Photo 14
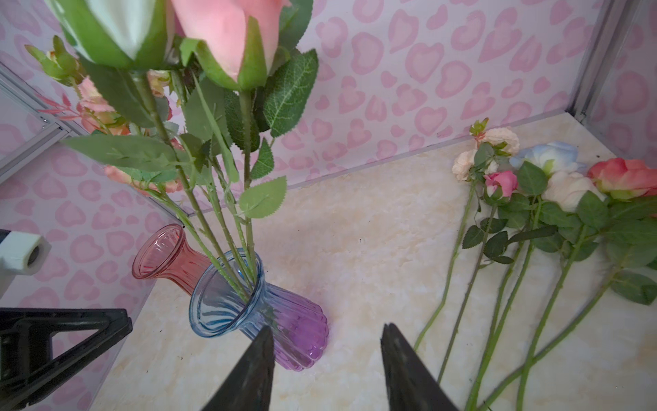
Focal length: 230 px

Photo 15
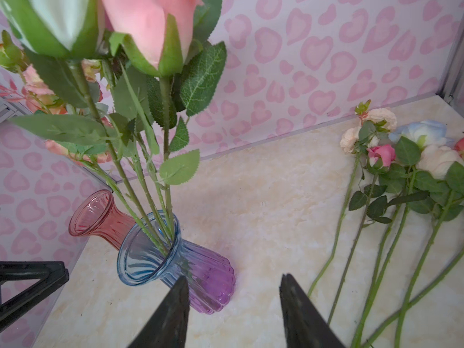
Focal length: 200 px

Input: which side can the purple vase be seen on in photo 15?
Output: left
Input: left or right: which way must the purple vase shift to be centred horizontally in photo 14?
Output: right
